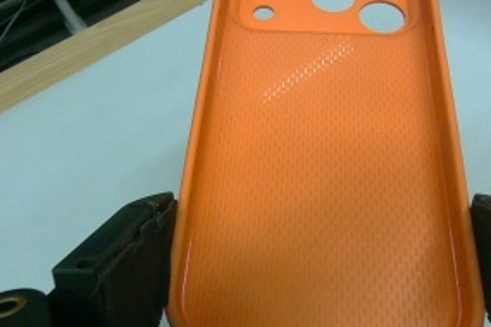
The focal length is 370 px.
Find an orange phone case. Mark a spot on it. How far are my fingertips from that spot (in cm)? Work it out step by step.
Where the fingertips would meet: pixel (320, 225), depth ≈ 11.2 cm
Orange phone case: pixel (324, 269), depth ≈ 8.5 cm
Ahead = object depth − fingertip depth = 8.5 − 11.2 = -2.7 cm
Right of the fingertips ≈ -0.1 cm
Down from the fingertips ≈ 0.9 cm
Straight-line distance = √(ahead² + right² + down²) = √((-2.7)² + (-0.1)² + 0.9²) = 2.8 cm
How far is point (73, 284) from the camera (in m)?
0.056
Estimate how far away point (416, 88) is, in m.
0.104
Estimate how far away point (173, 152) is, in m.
0.248
